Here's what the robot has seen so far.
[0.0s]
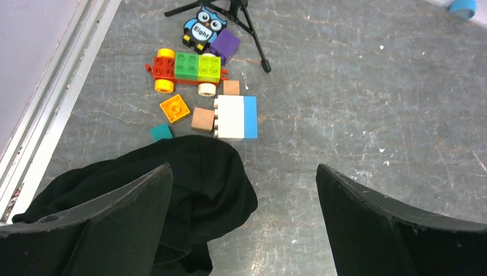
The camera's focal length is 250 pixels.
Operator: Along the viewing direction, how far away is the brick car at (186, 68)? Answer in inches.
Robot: Maybe 13.7 inches.
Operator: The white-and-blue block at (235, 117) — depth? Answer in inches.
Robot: That's 14.4 inches.
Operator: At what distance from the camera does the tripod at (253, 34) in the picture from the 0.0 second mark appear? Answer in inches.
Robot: Looks like 16.3 inches.
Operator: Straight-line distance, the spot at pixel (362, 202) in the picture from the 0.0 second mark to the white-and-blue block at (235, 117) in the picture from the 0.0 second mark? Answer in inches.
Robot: I get 11.3 inches.
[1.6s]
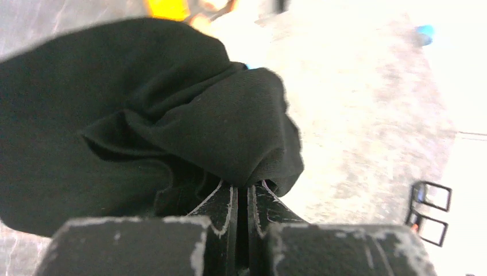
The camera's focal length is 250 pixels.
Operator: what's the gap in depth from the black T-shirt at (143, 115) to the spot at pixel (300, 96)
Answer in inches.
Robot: That's about 9.4 inches.
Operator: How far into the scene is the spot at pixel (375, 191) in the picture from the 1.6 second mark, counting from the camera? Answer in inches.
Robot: 22.8 inches from the camera.
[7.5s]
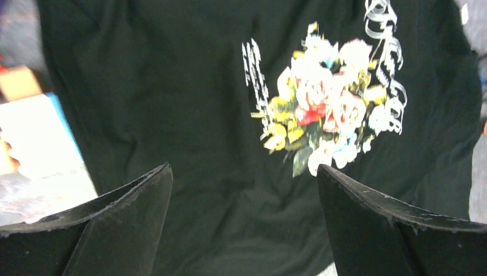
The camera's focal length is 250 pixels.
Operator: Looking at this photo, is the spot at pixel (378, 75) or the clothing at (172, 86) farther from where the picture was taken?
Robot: Looks like the spot at pixel (378, 75).
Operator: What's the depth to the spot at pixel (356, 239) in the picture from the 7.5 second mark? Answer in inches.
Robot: Somewhere near 3.8 inches.
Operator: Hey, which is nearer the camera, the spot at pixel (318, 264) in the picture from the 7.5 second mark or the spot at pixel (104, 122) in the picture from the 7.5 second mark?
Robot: The spot at pixel (104, 122) in the picture from the 7.5 second mark.
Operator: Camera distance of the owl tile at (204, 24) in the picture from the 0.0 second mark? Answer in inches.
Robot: Its depth is about 15.5 inches.
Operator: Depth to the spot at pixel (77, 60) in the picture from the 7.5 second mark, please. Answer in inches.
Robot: Its depth is about 9.2 inches.
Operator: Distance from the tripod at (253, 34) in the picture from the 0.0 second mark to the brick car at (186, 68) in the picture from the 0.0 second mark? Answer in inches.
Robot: I'd say 5.4 inches.
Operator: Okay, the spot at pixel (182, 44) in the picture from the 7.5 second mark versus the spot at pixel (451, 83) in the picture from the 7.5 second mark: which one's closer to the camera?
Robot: The spot at pixel (182, 44) in the picture from the 7.5 second mark is closer.
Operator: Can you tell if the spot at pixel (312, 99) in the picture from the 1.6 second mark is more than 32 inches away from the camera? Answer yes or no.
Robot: No.
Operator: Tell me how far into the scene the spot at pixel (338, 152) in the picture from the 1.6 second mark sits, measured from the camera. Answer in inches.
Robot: 18.6 inches or so.
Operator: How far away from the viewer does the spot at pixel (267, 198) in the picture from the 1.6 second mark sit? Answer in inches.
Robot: Roughly 3.7 inches from the viewpoint.
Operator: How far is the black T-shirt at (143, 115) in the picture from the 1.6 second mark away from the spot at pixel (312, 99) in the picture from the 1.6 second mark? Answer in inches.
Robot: It comes to 12.3 inches.
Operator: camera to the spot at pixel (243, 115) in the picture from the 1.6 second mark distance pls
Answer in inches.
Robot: The spot at pixel (243, 115) in the picture from the 1.6 second mark sits about 4.8 inches away.
